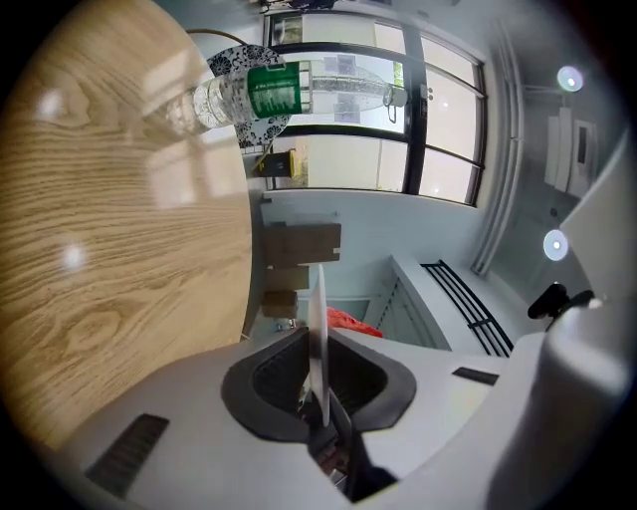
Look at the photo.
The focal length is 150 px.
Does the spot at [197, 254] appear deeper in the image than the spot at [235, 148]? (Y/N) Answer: N
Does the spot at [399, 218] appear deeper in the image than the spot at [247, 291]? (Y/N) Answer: Y
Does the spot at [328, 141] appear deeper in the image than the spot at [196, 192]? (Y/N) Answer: Y
